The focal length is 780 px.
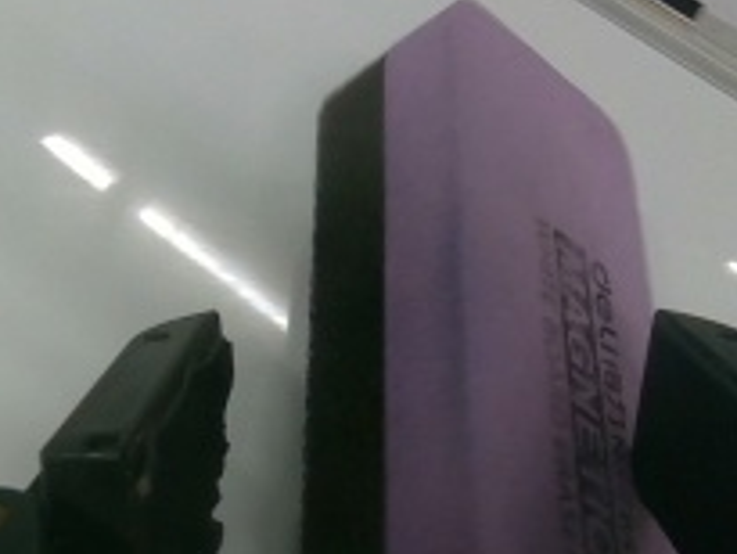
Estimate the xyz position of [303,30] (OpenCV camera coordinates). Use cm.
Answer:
(-1.4, -5.3, 17.1)

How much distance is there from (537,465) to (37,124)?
0.12m

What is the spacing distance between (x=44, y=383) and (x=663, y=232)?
0.12 metres

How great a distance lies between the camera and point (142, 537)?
6.7 cm

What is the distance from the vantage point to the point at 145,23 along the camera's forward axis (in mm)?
166

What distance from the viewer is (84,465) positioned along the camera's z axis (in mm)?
65

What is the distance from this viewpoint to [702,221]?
0.17 metres

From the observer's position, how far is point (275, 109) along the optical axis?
0.16 meters

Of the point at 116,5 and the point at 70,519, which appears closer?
the point at 70,519

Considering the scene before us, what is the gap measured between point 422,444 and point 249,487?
0.05 meters

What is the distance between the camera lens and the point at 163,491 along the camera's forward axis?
0.07m

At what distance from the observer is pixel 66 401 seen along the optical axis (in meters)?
0.13

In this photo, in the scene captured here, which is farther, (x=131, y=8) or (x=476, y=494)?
(x=131, y=8)

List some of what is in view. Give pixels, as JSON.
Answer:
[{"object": "purple board eraser", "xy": [494, 347]}]

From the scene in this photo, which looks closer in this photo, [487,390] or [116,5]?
[487,390]

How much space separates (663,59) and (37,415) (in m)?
0.15

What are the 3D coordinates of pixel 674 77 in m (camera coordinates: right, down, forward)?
(0.070, -0.045, 0.182)

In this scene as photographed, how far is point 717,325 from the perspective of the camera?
9.0cm
